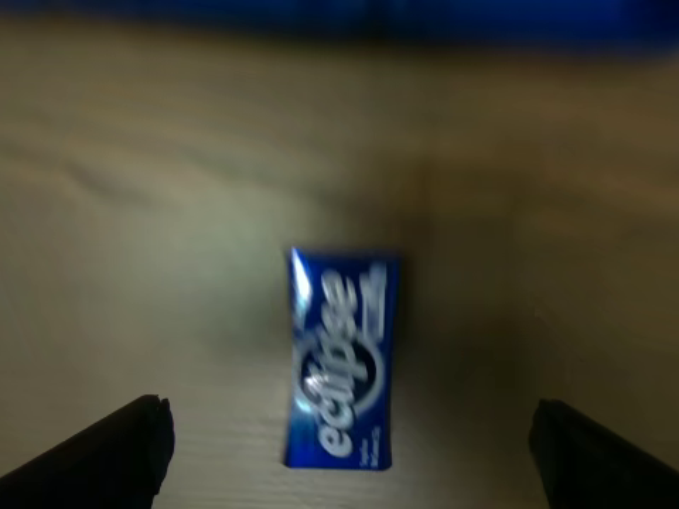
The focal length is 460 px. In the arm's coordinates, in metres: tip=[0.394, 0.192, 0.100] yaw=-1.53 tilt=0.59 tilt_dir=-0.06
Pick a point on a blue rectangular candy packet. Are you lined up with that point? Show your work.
Blue rectangular candy packet: pixel (341, 283)
Going straight down, the gripper lands at: (362, 324)
Gap right in the image: about -0.009 m
Gap up in the image: about 0.017 m
Image right, in the arm's axes = (cos(yaw), sin(yaw)) = (cos(-1.53), sin(-1.53)) = (0.041, -0.999)
Image up, in the arm's axes = (-sin(yaw), cos(yaw)) = (0.999, 0.041)
Move = gap right * image right + gap up * image up = -0.009 * (0.041, -0.999) + 0.017 * (0.999, 0.041) = (0.017, 0.010) m
Target = tip + move = (0.394, 0.192) + (0.017, 0.010) = (0.411, 0.202) m
Length of the move = sqrt(0.017^2 + 0.010^2) = 0.01972 m
Lined up (within 0.02 m)? 0.01972 < 0.02, so yes
